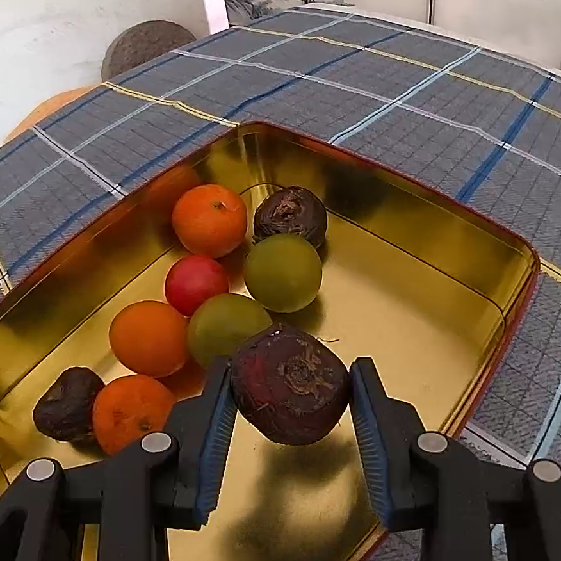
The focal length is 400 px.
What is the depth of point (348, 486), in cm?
13.7
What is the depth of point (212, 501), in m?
0.07
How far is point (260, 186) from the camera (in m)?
0.24
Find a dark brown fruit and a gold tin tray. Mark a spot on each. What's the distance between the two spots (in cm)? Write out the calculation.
Dark brown fruit: pixel (290, 385), depth: about 10.1 cm
Gold tin tray: pixel (424, 319), depth: about 18.1 cm
Gap in the image plane: about 6.4 cm
Depth gap = 18.1 - 10.1 = 8.0 cm
Distance = sqrt(gap in the image plane^2 + depth gap^2) = sqrt(6.4^2 + 8.0^2) = 10.2 cm
